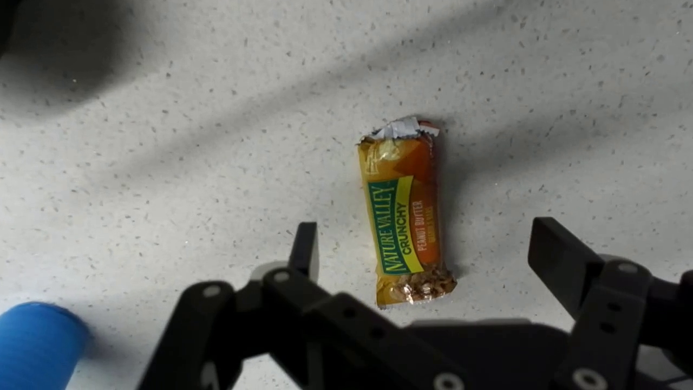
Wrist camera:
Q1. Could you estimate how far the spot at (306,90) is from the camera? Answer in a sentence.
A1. The camera is 0.211 m from the spot at (306,90).

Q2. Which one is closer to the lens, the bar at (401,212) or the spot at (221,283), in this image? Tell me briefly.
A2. Looks like the spot at (221,283).

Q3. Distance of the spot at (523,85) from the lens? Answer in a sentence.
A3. It's about 0.215 m away.

